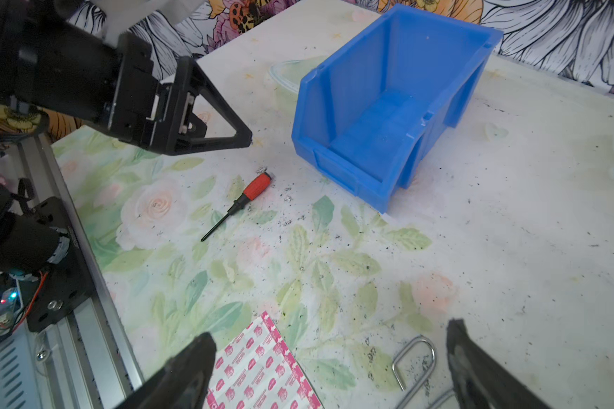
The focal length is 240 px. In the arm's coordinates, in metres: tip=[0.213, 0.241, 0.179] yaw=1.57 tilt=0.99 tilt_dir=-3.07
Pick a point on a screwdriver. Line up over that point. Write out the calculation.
Screwdriver: pixel (261, 183)
Going straight down, the gripper lands at: (347, 350)
Offset right in the image ≈ -0.113 m
Offset up in the image ≈ 0.193 m
Image right, in the arm's axes = (cos(yaw), sin(yaw)) = (cos(1.57), sin(1.57)) = (0.001, 1.000)
Image up, in the arm's axes = (-sin(yaw), cos(yaw)) = (-1.000, 0.001)
Move = offset right × image right + offset up × image up = -0.113 × (0.001, 1.000) + 0.193 × (-1.000, 0.001) = (-0.193, -0.113) m
Target = tip + move = (0.213, 0.241) + (-0.193, -0.113) = (0.020, 0.128) m
Distance to move = √((-0.193)² + (-0.113)²) = 0.224 m
Already lined up (within 0.02 m)? 0.224 ≥ 0.02, so no
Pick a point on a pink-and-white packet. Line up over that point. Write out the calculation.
Pink-and-white packet: pixel (258, 379)
Going straight down, the gripper lands at: (347, 350)
Offset right in the image ≈ -0.091 m
Offset up in the image ≈ -0.023 m
Image right, in the arm's axes = (cos(yaw), sin(yaw)) = (cos(1.57), sin(1.57)) = (0.001, 1.000)
Image up, in the arm's axes = (-sin(yaw), cos(yaw)) = (-1.000, 0.001)
Move = offset right × image right + offset up × image up = -0.091 × (0.001, 1.000) + (-0.023) × (-1.000, 0.001) = (0.023, -0.091) m
Target = tip + move = (0.213, 0.241) + (0.023, -0.091) = (0.236, 0.150) m
Distance to move = √(0.023² + (-0.091)²) = 0.094 m
Already lined up (within 0.02 m)? 0.094 ≥ 0.02, so no
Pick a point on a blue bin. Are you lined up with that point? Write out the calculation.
Blue bin: pixel (380, 99)
Going straight down, the gripper lands at: (347, 350)
Offset right in the image ≈ 0.074 m
Offset up in the image ≈ 0.355 m
Image right, in the arm's axes = (cos(yaw), sin(yaw)) = (cos(1.57), sin(1.57)) = (0.001, 1.000)
Image up, in the arm's axes = (-sin(yaw), cos(yaw)) = (-1.000, 0.001)
Move = offset right × image right + offset up × image up = 0.074 × (0.001, 1.000) + 0.355 × (-1.000, 0.001) = (-0.355, 0.074) m
Target = tip + move = (0.213, 0.241) + (-0.355, 0.074) = (-0.142, 0.315) m
Distance to move = √((-0.355)² + 0.074²) = 0.363 m
Lined up (within 0.02 m)? 0.363 ≥ 0.02, so no
